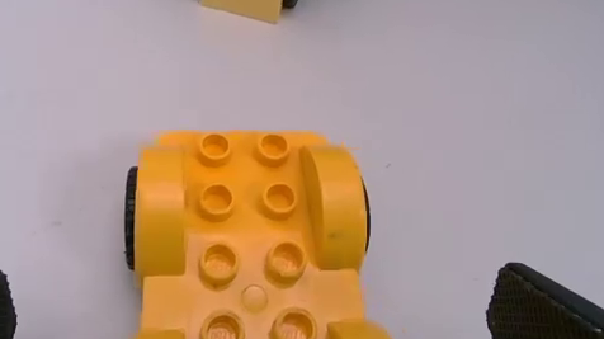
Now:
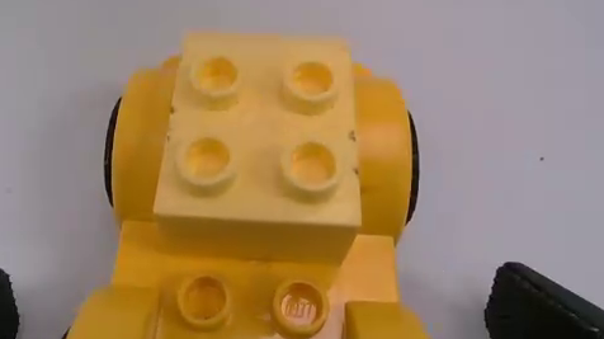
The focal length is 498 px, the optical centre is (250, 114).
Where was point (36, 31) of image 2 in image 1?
out of view
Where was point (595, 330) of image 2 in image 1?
on the gripper
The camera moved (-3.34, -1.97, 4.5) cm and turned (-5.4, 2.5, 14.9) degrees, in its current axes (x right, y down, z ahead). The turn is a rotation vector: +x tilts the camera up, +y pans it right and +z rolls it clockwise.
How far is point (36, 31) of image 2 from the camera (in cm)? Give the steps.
Same point in image 1: out of view, so can't triangulate
Estimated depth ~ 14.8 cm
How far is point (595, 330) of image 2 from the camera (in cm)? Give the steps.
Same point in image 1: it moves with the camera, so can't triangulate
Estimated depth ~ 6.7 cm
